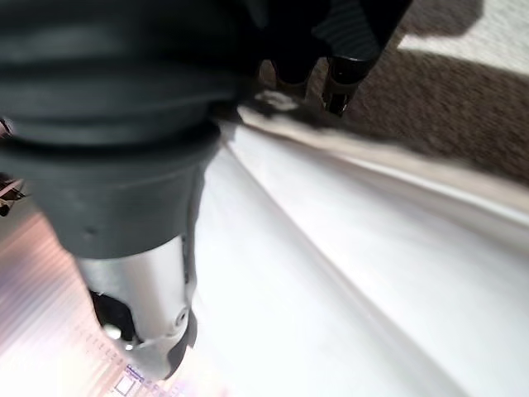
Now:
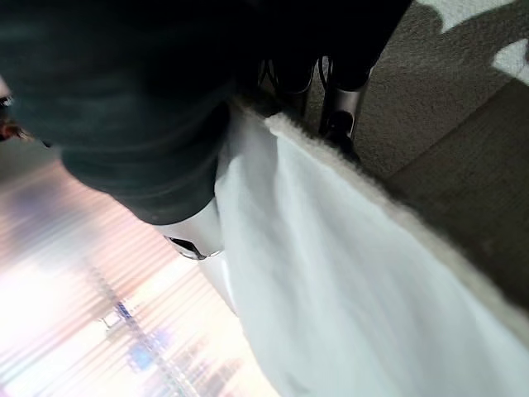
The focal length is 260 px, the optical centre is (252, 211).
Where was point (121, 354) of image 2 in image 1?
out of view
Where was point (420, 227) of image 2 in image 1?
moved
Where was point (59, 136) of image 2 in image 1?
on the gripper
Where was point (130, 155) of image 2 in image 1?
moved
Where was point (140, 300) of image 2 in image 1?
hidden
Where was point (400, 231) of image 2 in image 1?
moved
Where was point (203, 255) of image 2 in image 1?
on the gripper
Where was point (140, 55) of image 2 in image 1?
on the gripper
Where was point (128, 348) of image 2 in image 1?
out of view
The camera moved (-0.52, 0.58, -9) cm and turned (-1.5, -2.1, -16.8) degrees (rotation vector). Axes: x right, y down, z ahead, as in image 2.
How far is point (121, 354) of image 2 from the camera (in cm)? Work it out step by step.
Match in image 1: out of view, so can't triangulate
Depth ≈ 88.1 cm
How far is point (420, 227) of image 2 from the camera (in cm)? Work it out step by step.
Match in image 1: it moved, so can't triangulate
Depth ≈ 7.4 cm
